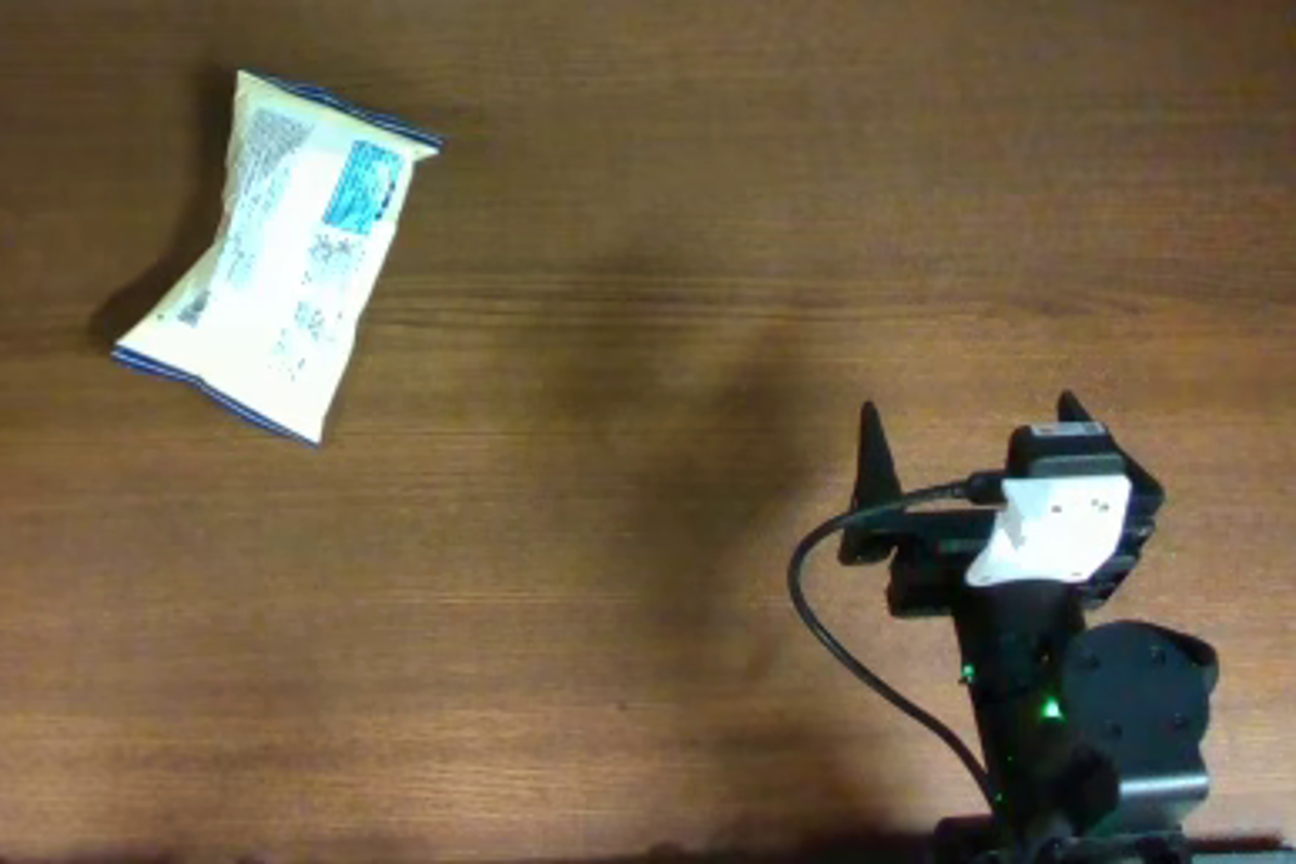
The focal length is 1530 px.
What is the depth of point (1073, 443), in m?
0.77
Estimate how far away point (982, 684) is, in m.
0.69
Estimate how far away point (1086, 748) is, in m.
0.60
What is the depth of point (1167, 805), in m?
0.59
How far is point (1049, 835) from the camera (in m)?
0.62
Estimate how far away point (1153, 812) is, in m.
0.59
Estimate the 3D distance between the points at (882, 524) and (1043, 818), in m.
0.14
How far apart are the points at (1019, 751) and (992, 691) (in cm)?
3.6
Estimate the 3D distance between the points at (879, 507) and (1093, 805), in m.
0.16
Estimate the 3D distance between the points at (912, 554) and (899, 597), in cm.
3.6
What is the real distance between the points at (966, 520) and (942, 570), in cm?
2.6
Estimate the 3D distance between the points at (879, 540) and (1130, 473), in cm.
12.1
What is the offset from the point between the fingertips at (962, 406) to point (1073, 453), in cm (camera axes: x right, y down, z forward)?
5.1, 2.2, -1.2
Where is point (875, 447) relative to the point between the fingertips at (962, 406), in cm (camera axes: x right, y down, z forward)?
-5.3, 1.7, -3.0
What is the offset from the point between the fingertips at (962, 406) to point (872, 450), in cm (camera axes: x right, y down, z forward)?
-5.5, 1.8, -3.2
